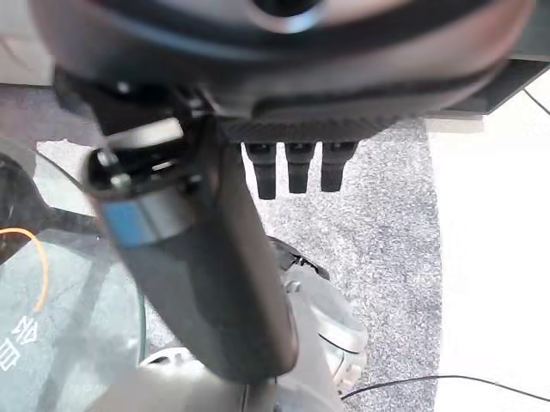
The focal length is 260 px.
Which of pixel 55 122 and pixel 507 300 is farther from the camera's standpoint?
pixel 55 122

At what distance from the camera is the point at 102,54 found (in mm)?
46

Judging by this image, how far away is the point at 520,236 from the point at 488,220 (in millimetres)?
76

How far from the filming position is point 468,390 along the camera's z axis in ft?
1.769

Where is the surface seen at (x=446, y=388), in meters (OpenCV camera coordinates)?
(0.363, 0.367, 0.543)

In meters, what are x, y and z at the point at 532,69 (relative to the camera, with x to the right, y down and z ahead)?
(0.513, -0.286, 0.505)

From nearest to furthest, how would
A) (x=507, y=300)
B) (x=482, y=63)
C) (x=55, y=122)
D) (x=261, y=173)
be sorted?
(x=482, y=63), (x=261, y=173), (x=507, y=300), (x=55, y=122)

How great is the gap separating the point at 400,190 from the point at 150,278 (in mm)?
657

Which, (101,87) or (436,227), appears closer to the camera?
(101,87)

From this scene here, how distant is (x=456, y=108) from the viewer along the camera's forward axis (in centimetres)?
63.9

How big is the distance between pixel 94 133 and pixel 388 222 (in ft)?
2.619

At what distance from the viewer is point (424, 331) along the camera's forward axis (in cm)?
56.7

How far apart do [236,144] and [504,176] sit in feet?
2.544

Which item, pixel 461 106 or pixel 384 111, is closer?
pixel 384 111

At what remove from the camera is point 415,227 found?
0.609m

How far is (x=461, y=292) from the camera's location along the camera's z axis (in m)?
0.578

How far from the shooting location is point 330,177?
0.460 feet

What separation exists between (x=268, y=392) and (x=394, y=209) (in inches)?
23.06

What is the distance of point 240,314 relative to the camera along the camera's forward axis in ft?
0.248

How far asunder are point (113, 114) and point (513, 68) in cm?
76.6

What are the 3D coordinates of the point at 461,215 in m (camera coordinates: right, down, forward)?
(0.436, 0.004, 0.606)

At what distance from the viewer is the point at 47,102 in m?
0.718

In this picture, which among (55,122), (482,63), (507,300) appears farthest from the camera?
(55,122)
